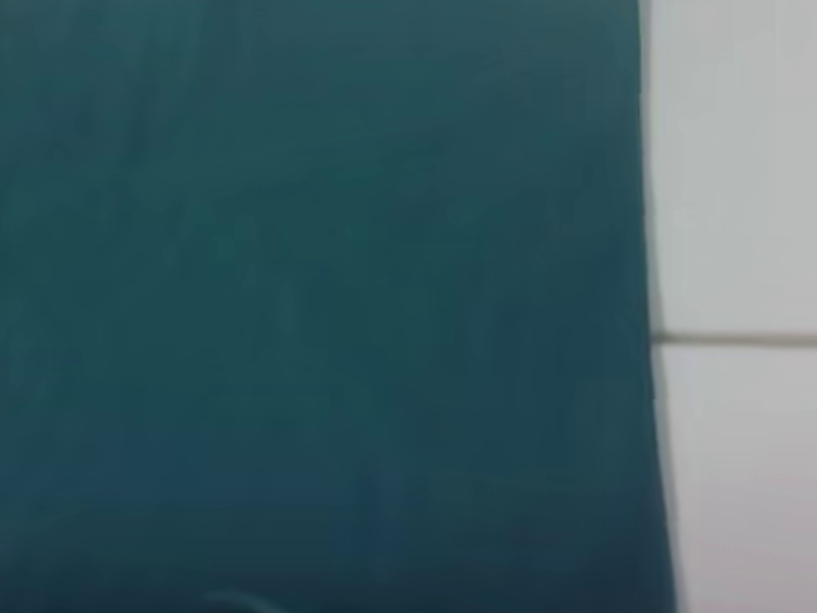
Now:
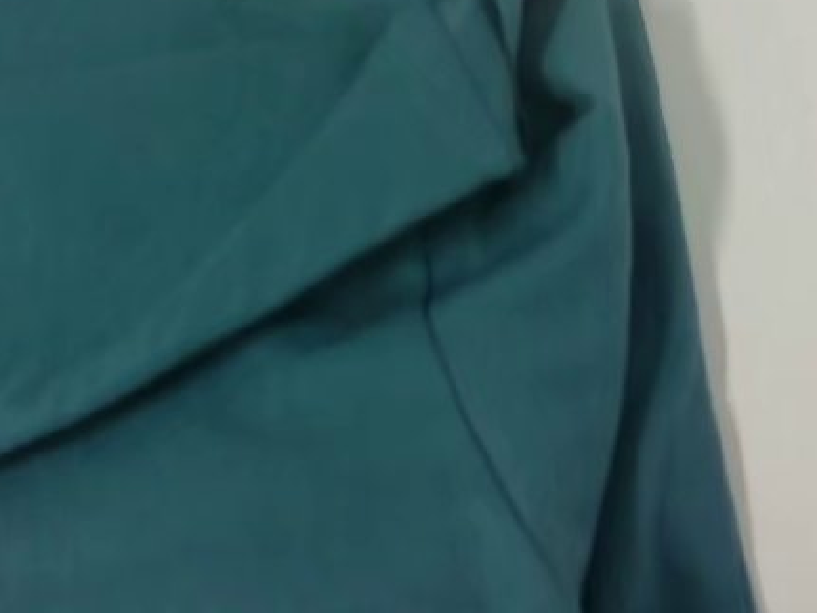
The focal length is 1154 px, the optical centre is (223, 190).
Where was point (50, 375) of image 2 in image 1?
out of view
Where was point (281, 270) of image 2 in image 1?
out of view
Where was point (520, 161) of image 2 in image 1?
out of view
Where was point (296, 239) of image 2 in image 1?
out of view
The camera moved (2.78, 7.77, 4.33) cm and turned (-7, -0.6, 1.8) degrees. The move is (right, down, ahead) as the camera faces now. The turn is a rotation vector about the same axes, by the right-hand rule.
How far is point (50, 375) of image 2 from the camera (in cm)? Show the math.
Match in image 1: out of view, so can't triangulate
Depth ~ 25.0 cm
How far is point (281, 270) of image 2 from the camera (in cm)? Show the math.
Match in image 1: out of view, so can't triangulate
Depth ~ 25.0 cm
